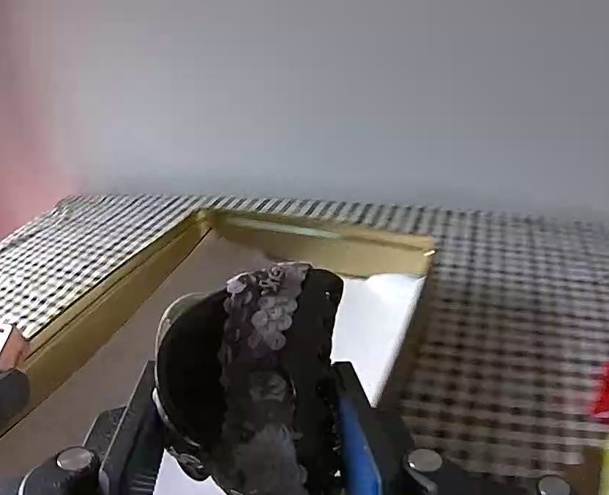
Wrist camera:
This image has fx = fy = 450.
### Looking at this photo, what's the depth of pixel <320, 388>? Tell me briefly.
Relative to the camera, pixel <320, 388> sits at a depth of 4.1 in.

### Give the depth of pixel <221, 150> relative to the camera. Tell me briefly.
The estimated depth of pixel <221, 150> from the camera is 22.0 in.

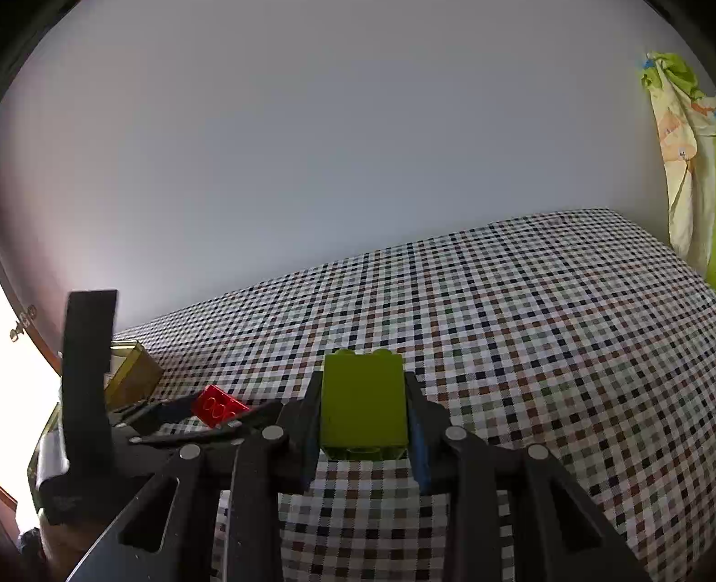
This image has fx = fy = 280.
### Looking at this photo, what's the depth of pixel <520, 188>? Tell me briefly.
Relative to the camera, pixel <520, 188> sits at a depth of 14.5 in.

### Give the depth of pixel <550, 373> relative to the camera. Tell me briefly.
The estimated depth of pixel <550, 373> from the camera is 7.6 in.

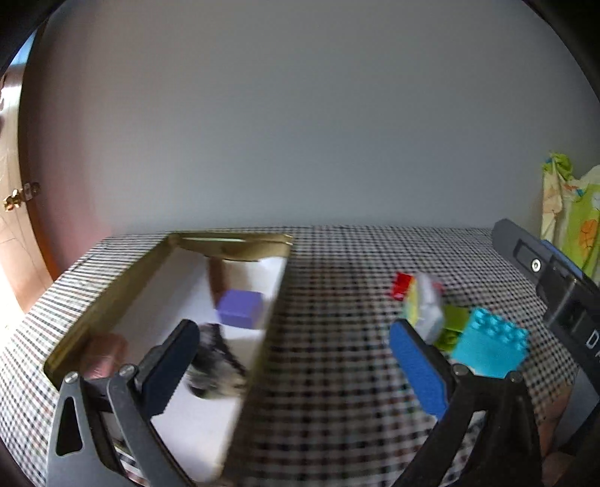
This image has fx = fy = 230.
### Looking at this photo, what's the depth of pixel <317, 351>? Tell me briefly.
Relative to the camera, pixel <317, 351> sits at a depth of 8.3 in.

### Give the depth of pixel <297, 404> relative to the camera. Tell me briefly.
The estimated depth of pixel <297, 404> from the camera is 6.3 in.

